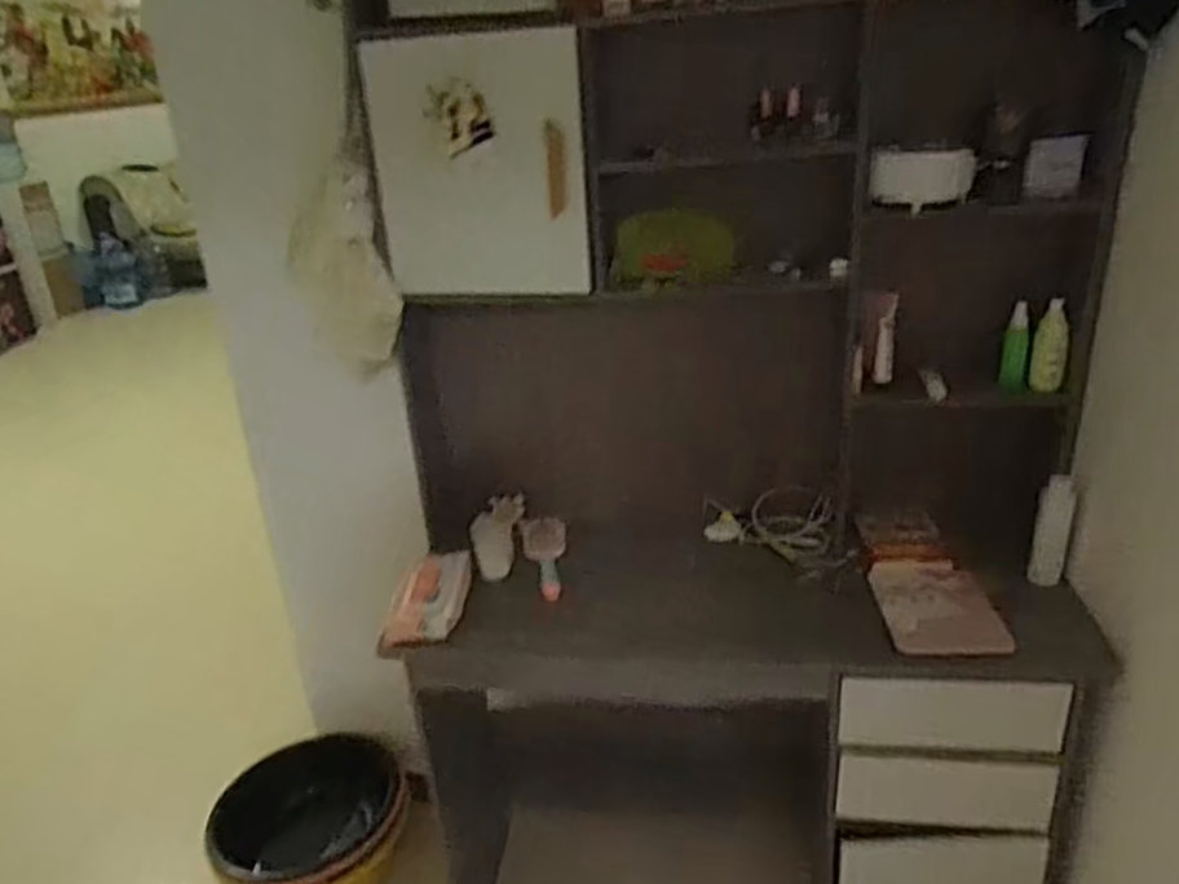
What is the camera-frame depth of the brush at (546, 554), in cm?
141.6
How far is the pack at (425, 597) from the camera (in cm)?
132.7
